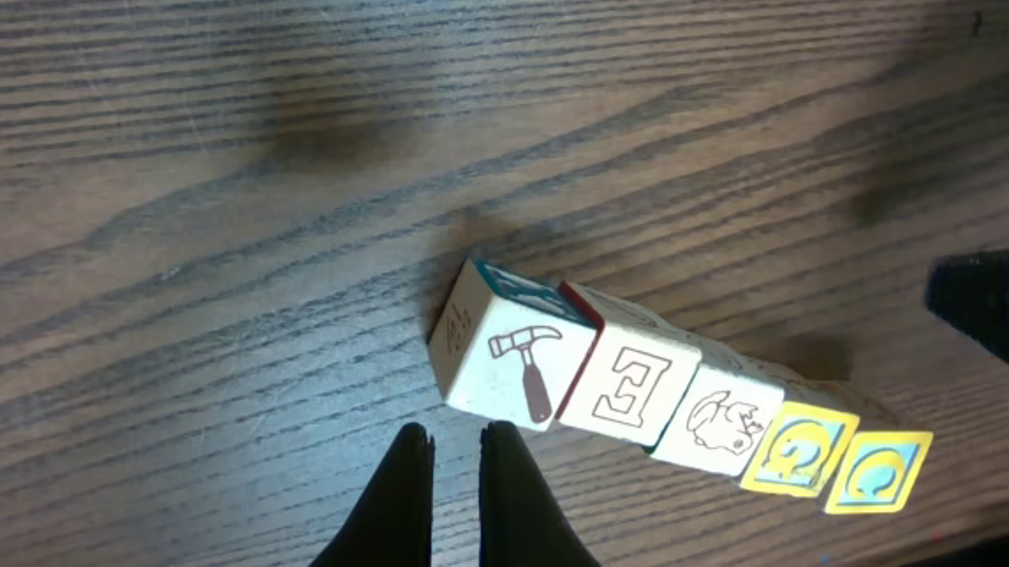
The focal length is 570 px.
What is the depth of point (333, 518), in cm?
17.7
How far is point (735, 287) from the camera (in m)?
0.177
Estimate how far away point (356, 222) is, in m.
0.150
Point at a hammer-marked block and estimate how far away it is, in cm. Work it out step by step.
Position in the image: (513, 335)
Opposite edges: (441, 318), (572, 379)
Apparent size = √((572 − 441)² + (379 − 318)²) = 145 px
Real size ≈ 3.7 cm
Distance from the camera = focal length × real size ÷ apparent size = 570 × 3.7 ÷ 145 = 14.5 cm
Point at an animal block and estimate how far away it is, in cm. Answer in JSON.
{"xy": [733, 397], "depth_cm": 15.1}
